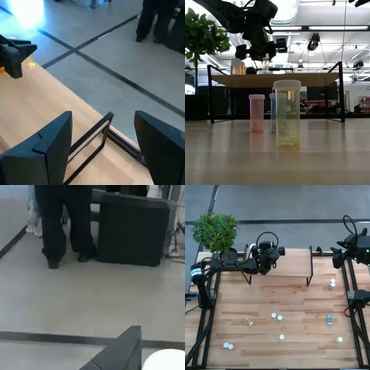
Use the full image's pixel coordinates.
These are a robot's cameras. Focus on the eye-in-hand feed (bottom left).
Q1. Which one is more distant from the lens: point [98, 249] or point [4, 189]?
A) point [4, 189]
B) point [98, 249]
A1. A

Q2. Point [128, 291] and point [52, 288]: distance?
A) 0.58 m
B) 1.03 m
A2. A

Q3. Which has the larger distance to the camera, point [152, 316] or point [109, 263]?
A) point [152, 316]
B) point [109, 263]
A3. B

